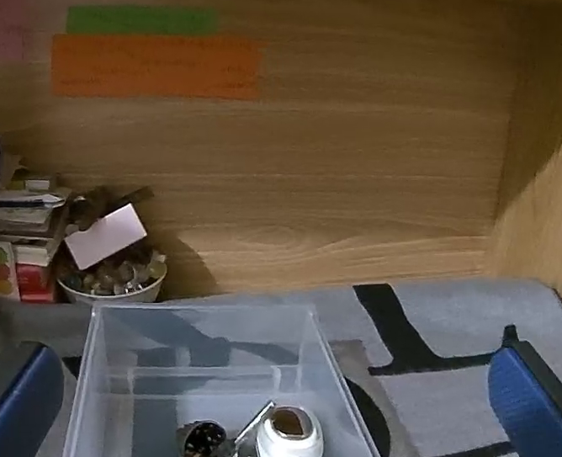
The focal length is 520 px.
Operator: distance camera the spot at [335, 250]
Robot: 0.606 m from the camera.
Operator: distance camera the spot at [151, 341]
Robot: 0.374 m from the camera.
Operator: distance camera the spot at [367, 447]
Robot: 0.253 m from the camera.
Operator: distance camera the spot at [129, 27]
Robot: 0.463 m from the camera.
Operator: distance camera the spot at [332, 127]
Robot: 0.552 m from the camera.
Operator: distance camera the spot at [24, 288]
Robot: 0.418 m from the camera.
